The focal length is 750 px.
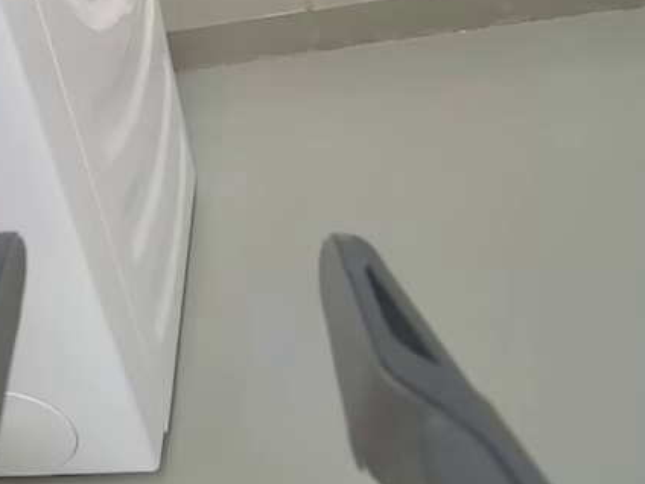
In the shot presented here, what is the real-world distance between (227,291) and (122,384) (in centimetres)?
26.8

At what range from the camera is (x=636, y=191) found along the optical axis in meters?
0.884

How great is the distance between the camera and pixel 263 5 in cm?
117.8

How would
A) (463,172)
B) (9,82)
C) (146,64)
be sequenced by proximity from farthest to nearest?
(463,172)
(146,64)
(9,82)

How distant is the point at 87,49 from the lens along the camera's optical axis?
1.615 feet

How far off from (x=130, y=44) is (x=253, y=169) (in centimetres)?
36.5

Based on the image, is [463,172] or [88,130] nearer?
[88,130]

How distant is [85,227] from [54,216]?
3.3 centimetres

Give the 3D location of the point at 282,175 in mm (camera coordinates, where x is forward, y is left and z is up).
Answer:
(959, 51, 84)

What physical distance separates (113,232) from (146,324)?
11.4 centimetres

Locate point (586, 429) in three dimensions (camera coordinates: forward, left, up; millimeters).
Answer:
(658, -196, -140)

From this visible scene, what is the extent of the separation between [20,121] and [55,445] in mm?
296

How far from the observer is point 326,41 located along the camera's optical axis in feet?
3.966

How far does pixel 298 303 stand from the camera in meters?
0.782

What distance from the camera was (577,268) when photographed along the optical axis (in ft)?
2.615

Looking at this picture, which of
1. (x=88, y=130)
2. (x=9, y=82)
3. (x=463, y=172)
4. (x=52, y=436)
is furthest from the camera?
(x=463, y=172)

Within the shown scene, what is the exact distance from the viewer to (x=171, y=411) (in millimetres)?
685

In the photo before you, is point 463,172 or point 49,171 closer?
point 49,171

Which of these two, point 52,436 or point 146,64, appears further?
point 146,64

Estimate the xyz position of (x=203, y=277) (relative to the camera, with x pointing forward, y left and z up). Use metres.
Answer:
(0.816, 0.129, -0.039)

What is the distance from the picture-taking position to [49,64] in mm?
414

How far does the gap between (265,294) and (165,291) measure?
132 millimetres

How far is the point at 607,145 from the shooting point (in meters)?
0.950
